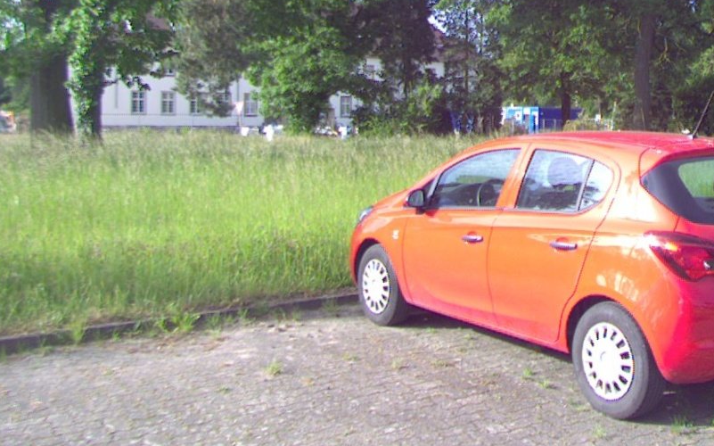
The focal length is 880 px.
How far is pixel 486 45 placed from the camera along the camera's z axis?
5017 cm

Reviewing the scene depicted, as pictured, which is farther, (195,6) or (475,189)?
(195,6)

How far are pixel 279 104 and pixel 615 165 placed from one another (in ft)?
160

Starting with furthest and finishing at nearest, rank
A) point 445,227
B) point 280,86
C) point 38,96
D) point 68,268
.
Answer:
point 280,86 → point 38,96 → point 68,268 → point 445,227

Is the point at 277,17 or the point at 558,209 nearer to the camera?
the point at 558,209

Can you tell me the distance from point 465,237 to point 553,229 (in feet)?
2.79

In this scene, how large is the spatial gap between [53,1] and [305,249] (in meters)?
23.4

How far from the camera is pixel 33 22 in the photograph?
2788cm

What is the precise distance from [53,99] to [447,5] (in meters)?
27.0

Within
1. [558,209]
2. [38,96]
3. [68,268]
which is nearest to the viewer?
[558,209]

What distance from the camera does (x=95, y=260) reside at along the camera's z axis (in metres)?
7.48

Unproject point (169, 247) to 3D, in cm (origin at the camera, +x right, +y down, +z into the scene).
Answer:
(-151, 17, 786)

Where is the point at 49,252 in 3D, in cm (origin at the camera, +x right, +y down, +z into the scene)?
(-238, 19, 768)

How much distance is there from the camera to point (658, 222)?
14.7ft

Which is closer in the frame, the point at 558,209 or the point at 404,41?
the point at 558,209

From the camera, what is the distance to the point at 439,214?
613cm

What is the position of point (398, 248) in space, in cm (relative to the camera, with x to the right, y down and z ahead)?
(32, 17, 657)

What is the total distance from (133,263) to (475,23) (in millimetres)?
45216

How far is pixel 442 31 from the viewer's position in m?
52.4

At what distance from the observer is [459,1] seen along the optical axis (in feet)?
170

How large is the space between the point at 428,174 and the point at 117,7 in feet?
73.1

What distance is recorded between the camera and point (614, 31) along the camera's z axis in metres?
35.3

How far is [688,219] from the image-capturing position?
4.41 m
